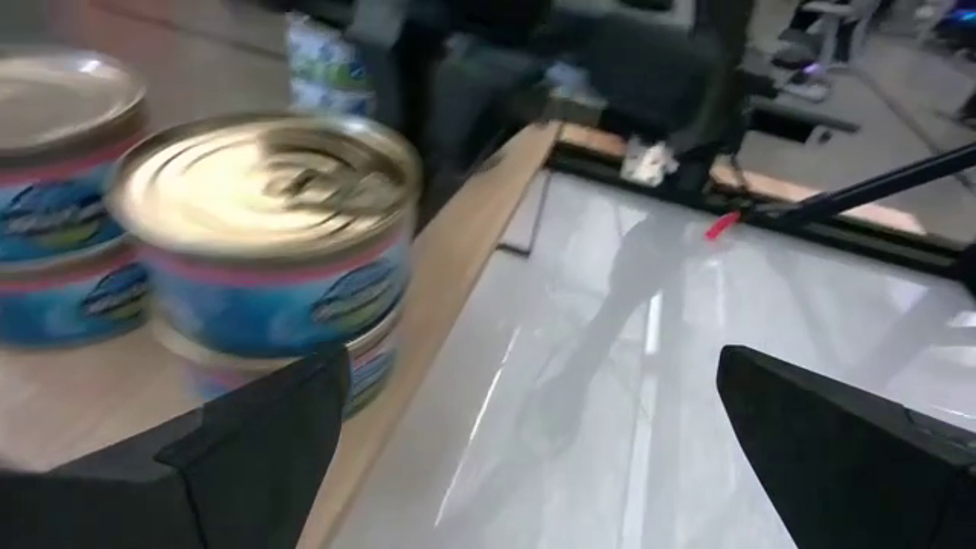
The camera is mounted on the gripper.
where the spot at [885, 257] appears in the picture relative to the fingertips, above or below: above
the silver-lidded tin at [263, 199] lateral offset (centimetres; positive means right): -7.4
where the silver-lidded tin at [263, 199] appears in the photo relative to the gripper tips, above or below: above
